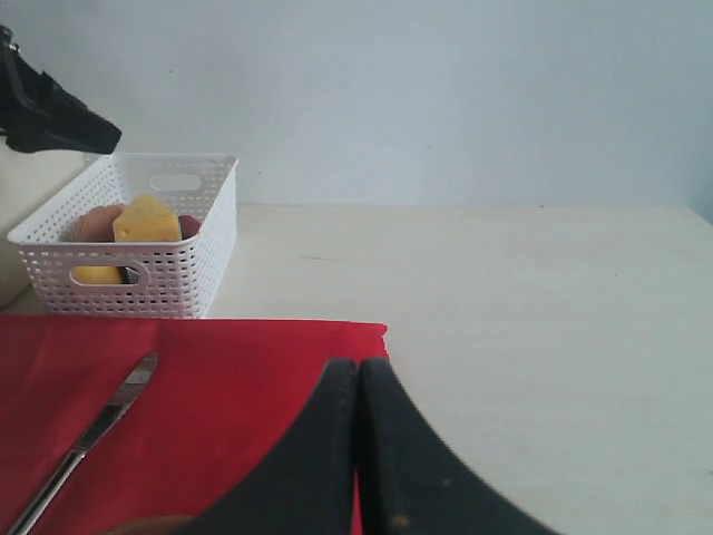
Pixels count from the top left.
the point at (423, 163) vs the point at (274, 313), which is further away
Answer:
the point at (423, 163)
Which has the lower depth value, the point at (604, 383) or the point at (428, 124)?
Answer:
the point at (604, 383)
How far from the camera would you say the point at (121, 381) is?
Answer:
about 405 millimetres
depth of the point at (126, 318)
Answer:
about 454 millimetres
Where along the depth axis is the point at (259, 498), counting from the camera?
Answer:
about 67 millimetres
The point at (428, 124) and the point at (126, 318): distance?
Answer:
about 396 millimetres
